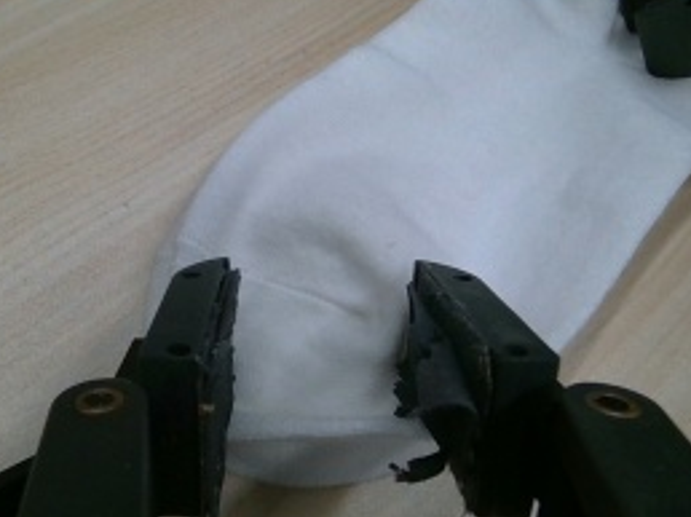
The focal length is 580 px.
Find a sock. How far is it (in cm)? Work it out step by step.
Pixel: (456, 178)
Opposite edges: (345, 56), (567, 345)
Size in the image = sqrt((567 - 345)^2 + (345 - 56)^2) = 364 px
Physical size ≈ 8.3 cm
Distance = focal length * physical size / size in the image = 580 * 8.3 / 364 = 13.2 cm
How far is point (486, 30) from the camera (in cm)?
15.9
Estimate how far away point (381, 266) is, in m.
0.108
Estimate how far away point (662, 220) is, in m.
0.148
